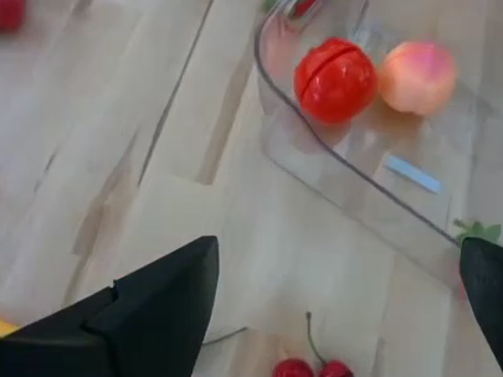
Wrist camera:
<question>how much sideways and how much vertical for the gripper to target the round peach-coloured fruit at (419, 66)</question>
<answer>right: 6.6 centimetres, up: 3.8 centimetres</answer>
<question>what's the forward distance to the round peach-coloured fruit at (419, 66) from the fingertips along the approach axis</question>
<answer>18.4 centimetres</answer>
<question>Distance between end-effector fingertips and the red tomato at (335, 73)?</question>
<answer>16.0 centimetres</answer>
